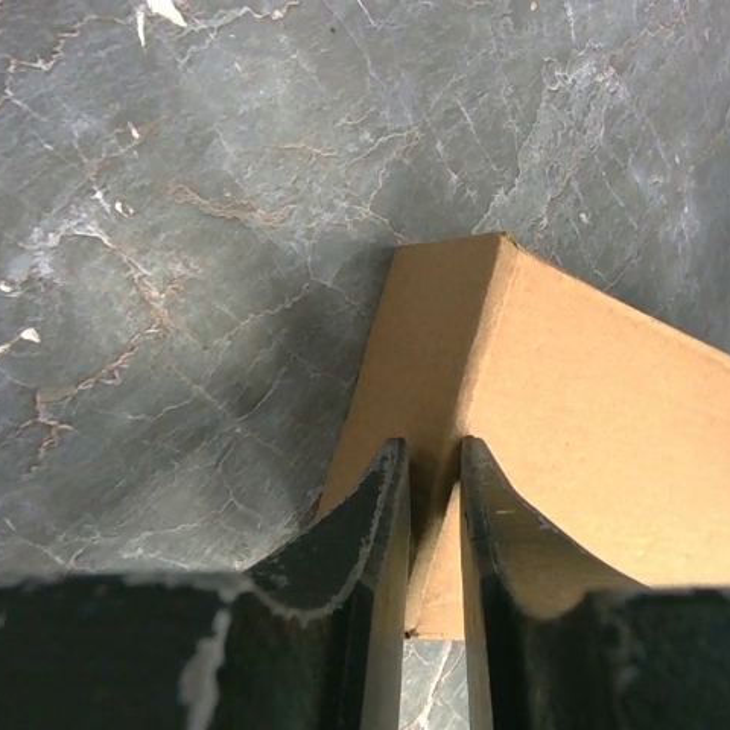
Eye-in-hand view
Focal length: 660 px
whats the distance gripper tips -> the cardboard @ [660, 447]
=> The cardboard @ [660, 447] is 75 mm away.
